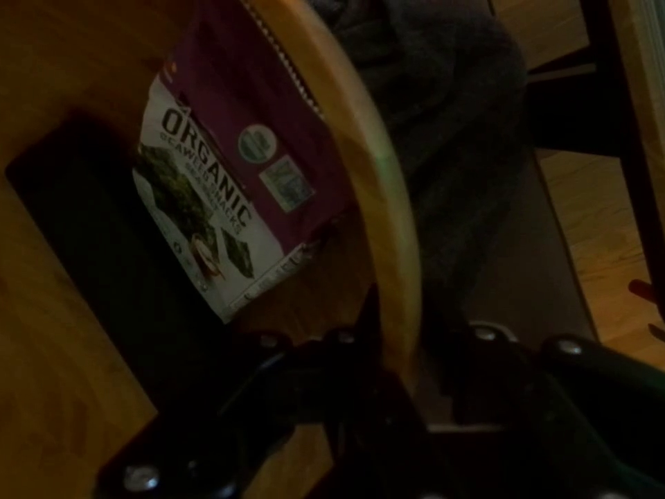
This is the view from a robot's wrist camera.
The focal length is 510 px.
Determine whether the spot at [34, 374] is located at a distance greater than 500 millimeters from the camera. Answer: no
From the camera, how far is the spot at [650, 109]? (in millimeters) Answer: about 491 millimeters
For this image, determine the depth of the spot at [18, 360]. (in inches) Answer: about 9.4 inches
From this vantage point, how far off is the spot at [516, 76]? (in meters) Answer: about 0.723 meters
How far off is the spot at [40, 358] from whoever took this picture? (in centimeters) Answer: about 23.9 centimeters
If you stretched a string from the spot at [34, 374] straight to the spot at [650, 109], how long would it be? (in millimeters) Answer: about 543 millimeters
